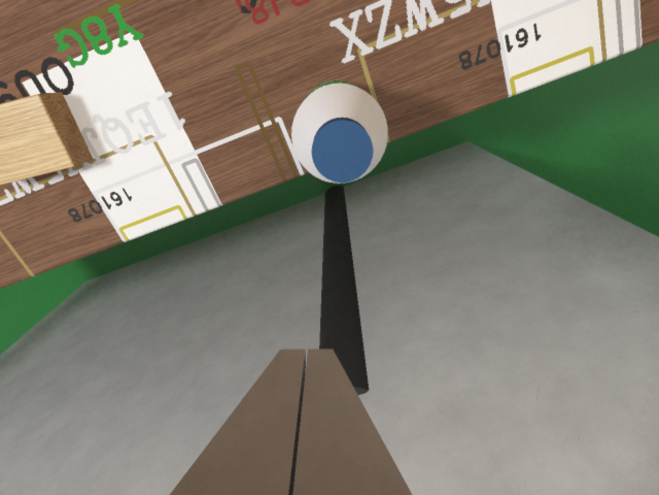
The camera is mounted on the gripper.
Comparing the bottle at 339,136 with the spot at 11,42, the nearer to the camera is the bottle at 339,136.
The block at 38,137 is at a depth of 33 cm.
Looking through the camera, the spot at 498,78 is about 34 cm away.
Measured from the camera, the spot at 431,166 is 113 cm away.
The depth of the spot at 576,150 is 124 cm.
